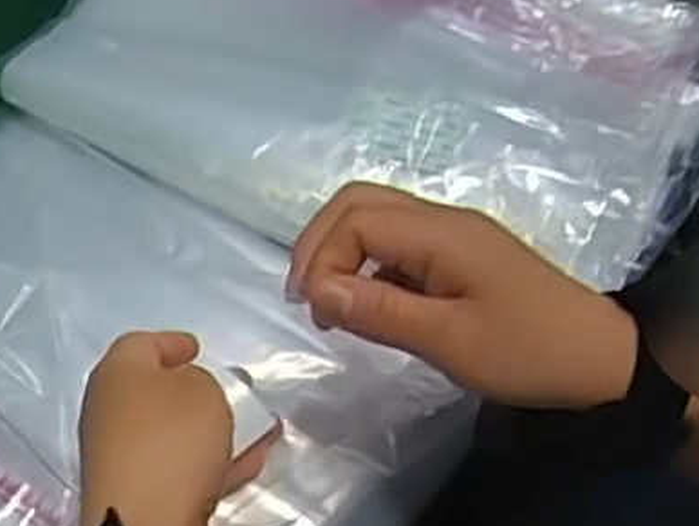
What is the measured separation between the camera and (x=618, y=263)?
1.718ft

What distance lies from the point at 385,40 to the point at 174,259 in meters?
0.156

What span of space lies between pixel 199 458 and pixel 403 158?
0.206m

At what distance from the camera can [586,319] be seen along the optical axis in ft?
1.236

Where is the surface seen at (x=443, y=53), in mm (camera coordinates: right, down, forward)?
(45, -104, 540)

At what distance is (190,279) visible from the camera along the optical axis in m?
0.491

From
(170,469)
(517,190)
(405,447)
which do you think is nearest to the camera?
(170,469)

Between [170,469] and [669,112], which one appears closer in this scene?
[170,469]

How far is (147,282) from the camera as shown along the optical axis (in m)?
0.489

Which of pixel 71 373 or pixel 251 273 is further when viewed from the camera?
pixel 251 273

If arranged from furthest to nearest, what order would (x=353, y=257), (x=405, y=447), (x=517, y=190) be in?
(x=517, y=190), (x=405, y=447), (x=353, y=257)

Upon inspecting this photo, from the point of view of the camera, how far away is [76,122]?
52.2cm

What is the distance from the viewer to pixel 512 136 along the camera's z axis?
499 mm

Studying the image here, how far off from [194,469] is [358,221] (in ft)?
0.364

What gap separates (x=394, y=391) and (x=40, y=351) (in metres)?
0.155

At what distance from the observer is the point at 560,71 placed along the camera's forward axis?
541mm

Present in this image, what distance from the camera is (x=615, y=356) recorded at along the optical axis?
0.375 metres

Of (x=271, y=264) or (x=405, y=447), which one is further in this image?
(x=271, y=264)

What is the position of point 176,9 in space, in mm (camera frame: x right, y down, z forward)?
(-94, -136, 565)

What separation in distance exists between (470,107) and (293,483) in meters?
0.198

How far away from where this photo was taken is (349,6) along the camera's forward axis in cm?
56.4

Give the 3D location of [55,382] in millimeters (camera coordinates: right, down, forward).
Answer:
(-127, 51, 435)

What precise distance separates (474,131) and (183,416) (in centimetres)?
20.7
